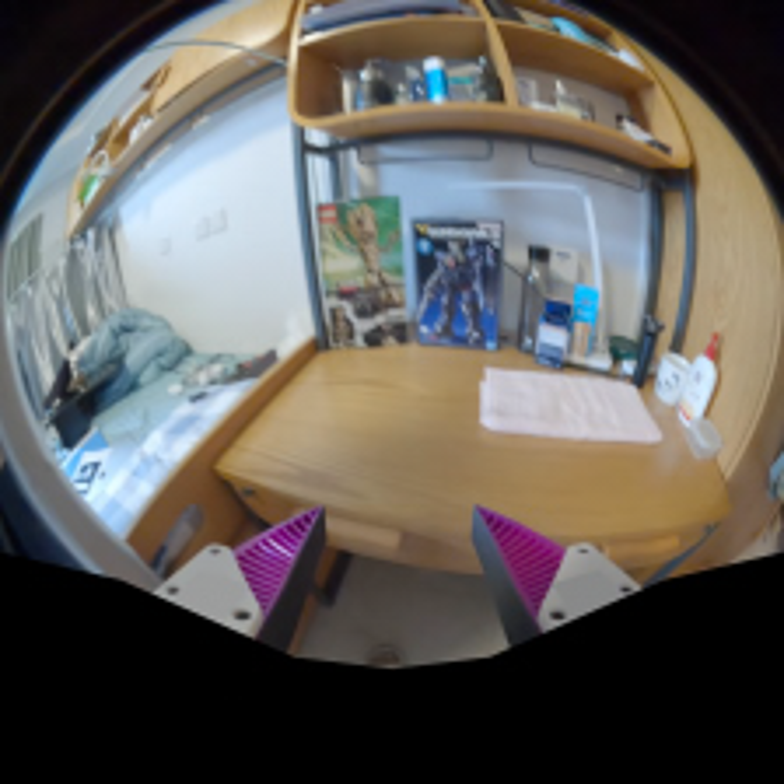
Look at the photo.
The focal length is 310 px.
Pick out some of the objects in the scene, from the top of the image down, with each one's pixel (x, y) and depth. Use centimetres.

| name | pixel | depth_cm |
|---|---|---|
| blue robot model box | [460, 264] | 59.7 |
| clear plastic container | [537, 285] | 58.7 |
| white desk lamp | [596, 362] | 59.4 |
| pink towel | [540, 404] | 51.3 |

